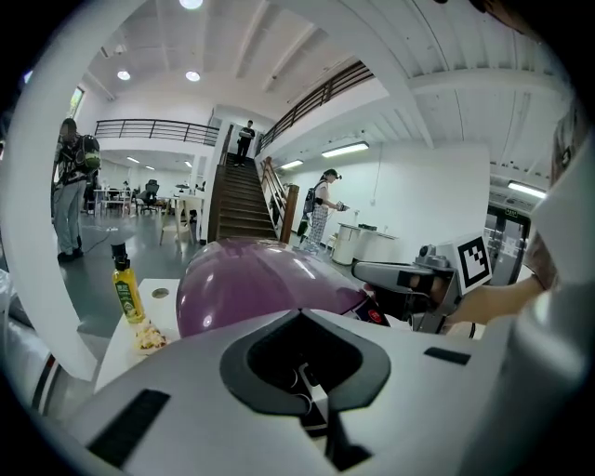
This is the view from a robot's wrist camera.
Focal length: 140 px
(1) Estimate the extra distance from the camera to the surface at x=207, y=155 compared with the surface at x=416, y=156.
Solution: approx. 270 cm
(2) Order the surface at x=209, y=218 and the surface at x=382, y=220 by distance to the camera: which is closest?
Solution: the surface at x=209, y=218
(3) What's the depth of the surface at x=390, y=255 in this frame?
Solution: approx. 204 cm
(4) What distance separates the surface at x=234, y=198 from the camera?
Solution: approx. 324 cm
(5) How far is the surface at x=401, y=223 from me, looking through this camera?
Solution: approx. 209 cm
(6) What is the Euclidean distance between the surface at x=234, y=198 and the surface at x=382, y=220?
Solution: approx. 333 cm
